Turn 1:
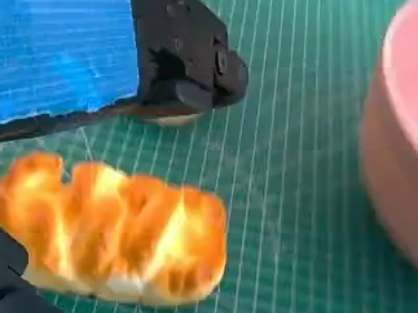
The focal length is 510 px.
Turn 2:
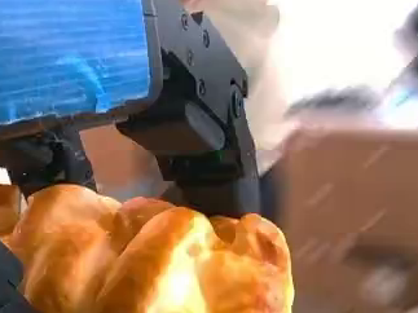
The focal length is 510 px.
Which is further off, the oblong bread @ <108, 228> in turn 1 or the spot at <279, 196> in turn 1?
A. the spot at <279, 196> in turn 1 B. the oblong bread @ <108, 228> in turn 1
A.

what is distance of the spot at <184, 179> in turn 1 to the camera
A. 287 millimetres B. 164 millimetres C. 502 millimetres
A.

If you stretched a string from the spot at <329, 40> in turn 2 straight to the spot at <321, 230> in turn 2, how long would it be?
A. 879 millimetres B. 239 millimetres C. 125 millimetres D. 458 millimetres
A.

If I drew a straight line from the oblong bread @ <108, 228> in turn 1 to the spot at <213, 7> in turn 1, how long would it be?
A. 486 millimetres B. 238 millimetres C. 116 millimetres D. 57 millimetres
B.

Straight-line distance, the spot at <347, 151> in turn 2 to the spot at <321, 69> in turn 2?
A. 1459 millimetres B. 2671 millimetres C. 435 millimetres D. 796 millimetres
C.

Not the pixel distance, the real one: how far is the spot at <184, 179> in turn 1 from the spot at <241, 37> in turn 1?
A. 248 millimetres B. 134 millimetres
B.

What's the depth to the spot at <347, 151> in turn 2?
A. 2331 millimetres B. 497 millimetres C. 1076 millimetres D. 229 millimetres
A.

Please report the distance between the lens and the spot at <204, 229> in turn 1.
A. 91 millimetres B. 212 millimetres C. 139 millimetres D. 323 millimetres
B.

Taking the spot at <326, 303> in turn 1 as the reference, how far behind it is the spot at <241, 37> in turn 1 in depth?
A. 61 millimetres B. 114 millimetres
B.

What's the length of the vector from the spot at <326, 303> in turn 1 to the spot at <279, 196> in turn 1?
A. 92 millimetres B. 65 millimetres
B.

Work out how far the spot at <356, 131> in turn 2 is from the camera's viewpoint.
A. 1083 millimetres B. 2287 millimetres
B.

